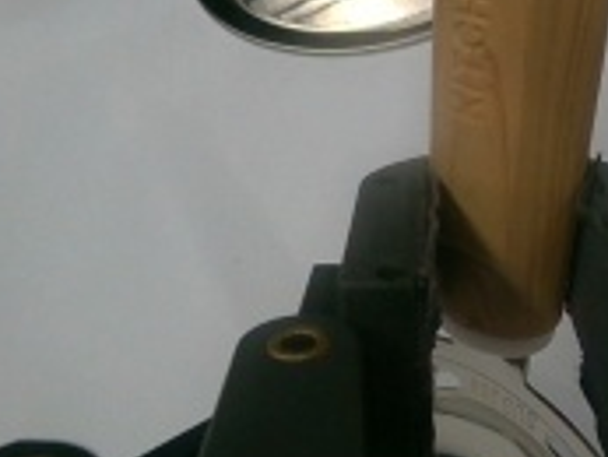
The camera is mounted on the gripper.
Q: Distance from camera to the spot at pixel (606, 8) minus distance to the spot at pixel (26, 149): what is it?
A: -189 millimetres
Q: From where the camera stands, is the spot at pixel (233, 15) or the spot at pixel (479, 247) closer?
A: the spot at pixel (479, 247)
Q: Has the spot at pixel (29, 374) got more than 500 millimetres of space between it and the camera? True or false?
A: false
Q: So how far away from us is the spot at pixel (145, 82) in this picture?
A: 271 millimetres
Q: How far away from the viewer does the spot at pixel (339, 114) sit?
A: 239 millimetres
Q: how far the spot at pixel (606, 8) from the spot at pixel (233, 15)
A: 206 millimetres
